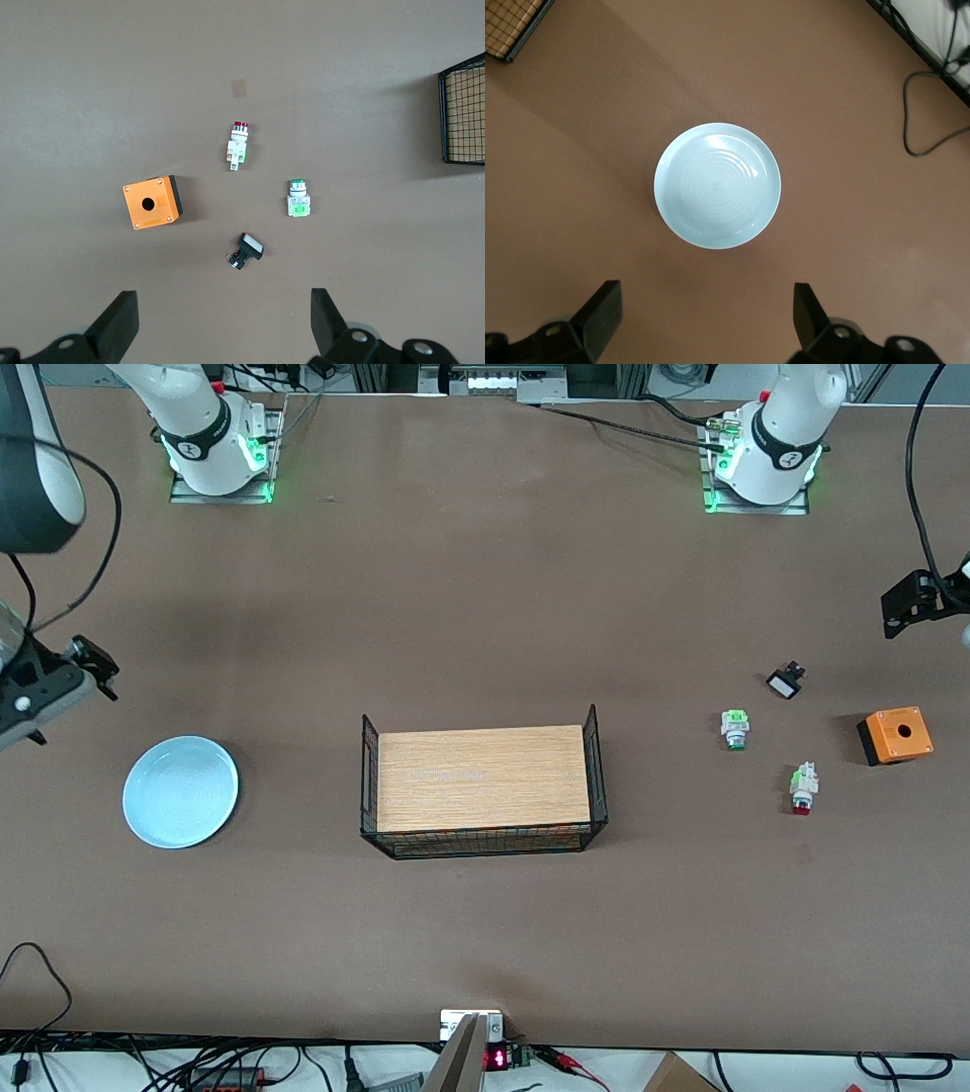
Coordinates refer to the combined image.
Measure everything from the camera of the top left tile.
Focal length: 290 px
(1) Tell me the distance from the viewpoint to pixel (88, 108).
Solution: 21.1in
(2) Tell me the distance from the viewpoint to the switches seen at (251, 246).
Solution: 20.6in
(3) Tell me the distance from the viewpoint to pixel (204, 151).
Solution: 21.1in
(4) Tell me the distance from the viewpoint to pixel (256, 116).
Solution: 20.6in
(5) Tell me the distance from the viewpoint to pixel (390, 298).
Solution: 21.8in
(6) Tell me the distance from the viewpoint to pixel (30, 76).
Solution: 21.0in
